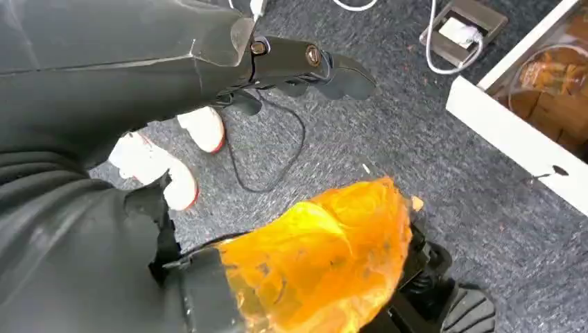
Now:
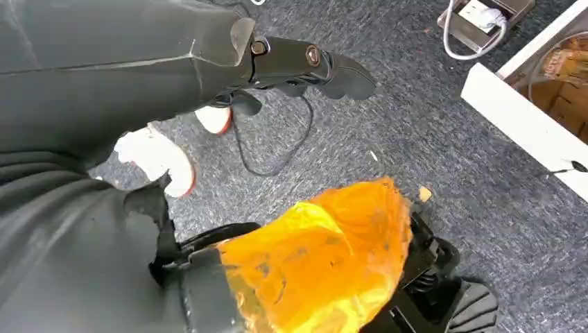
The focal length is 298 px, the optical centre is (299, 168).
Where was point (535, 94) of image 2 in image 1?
[515, 103]
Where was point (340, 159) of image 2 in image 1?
[334, 173]
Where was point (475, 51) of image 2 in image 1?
[456, 66]
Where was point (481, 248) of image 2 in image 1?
[475, 254]
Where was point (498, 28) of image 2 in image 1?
[475, 44]
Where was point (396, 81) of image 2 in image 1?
[383, 96]
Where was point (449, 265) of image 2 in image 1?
[442, 266]
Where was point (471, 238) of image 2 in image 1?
[464, 245]
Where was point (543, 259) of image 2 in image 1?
[535, 262]
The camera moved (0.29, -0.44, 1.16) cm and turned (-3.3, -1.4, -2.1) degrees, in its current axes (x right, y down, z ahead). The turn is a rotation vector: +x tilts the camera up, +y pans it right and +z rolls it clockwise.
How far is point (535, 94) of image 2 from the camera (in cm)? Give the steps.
Match in image 1: (515, 103)
Lens distortion: small
Without the rotation = (515, 103) rotated by (3.3, 1.4, 2.1) degrees = (532, 92)
Shift in x = 532 - 535 = -3 px, too small to triangulate
Estimated depth ~ 48.8 cm
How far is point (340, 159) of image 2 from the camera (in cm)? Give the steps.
Match in image 1: (334, 173)
Lens distortion: small
Without the rotation = (334, 173) rotated by (3.3, 1.4, 2.1) degrees = (342, 157)
Shift in x = 342 - 340 = 2 px, too small to triangulate
Estimated depth ~ 65.1 cm
